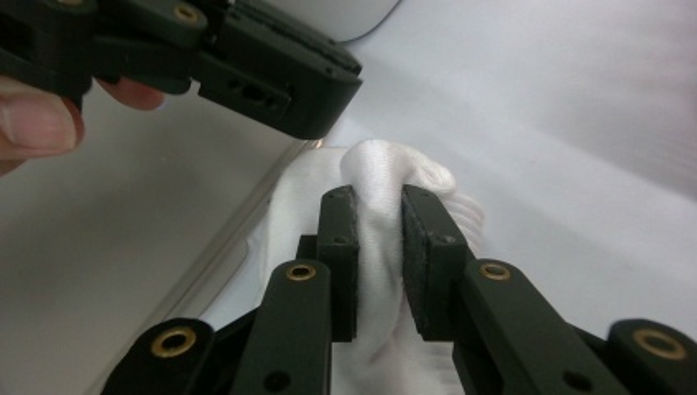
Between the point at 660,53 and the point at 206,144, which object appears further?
the point at 206,144

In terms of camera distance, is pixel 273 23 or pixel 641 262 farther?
pixel 641 262

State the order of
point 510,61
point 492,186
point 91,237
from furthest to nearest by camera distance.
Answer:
point 91,237 > point 510,61 > point 492,186

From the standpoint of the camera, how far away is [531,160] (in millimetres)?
145

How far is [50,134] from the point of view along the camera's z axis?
8.4 centimetres

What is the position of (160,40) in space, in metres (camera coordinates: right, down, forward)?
(-0.042, -0.035, 0.079)

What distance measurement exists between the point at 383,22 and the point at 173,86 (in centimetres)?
14.4

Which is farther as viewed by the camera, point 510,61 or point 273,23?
point 510,61

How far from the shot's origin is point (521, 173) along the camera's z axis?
144mm

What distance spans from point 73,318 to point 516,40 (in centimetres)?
25.2

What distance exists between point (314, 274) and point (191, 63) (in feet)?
0.191

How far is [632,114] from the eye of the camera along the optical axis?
14.1cm

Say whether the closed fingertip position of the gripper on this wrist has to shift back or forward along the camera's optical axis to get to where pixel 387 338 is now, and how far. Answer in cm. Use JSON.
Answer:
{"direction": "back", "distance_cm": 2.4}

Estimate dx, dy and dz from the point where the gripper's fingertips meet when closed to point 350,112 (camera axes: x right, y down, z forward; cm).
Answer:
(-0.7, -4.9, 6.6)

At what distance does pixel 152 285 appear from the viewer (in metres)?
0.168

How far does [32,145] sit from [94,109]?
7.11 inches

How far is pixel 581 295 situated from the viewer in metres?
0.122

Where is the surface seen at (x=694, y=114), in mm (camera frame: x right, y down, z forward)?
(131, -31, 135)

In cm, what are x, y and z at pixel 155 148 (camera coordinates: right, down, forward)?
(-11.0, -2.8, 20.4)

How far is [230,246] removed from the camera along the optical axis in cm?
16.5

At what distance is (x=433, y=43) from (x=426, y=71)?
18mm

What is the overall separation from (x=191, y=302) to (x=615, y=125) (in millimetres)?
192

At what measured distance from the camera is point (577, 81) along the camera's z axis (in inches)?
6.01

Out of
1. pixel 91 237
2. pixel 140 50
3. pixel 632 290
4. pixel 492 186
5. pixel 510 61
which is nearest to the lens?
pixel 140 50

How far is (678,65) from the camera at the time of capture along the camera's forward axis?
0.144m

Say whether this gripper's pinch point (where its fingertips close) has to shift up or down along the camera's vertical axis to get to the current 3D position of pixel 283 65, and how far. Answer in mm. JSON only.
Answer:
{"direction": "up", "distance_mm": 41}

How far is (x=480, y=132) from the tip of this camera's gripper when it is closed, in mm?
74
